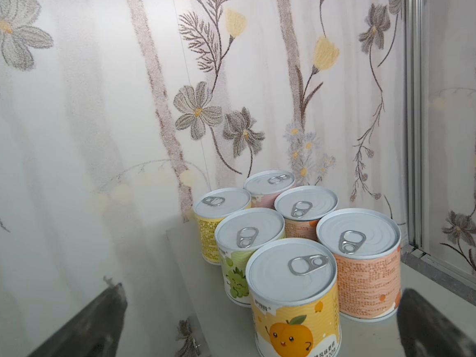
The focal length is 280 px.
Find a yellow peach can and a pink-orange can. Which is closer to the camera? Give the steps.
Yellow peach can: pixel (292, 267), depth ≈ 23.0 cm
Pink-orange can: pixel (361, 234), depth ≈ 25.4 cm
Compare the depths: 23.0 < 25.4
Closer: yellow peach can
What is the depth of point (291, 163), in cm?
65.0
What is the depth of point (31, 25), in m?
0.395
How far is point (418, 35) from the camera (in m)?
0.729
